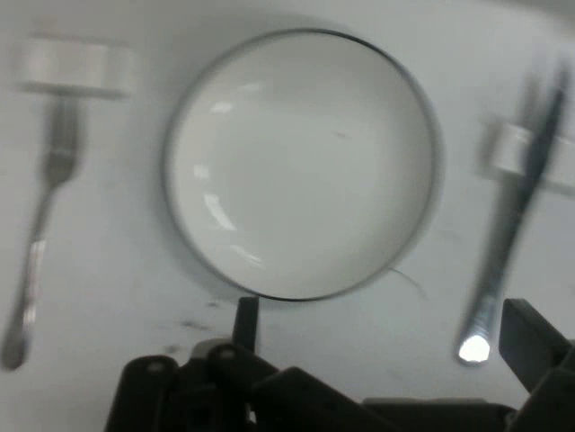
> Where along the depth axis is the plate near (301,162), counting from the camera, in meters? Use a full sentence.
The plate near (301,162) is at a depth of 0.40 m.
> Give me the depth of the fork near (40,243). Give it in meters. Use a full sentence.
From where the picture was taken, the fork near (40,243) is about 0.41 m away.
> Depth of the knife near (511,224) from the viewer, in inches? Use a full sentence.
Looking through the camera, the knife near (511,224) is about 16 in away.
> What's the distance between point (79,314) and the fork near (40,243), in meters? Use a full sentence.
distance from point (79,314) to the fork near (40,243) is roughly 0.06 m
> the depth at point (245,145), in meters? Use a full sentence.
The camera sees point (245,145) at a depth of 0.40 m.
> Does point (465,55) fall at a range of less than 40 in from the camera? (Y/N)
Y
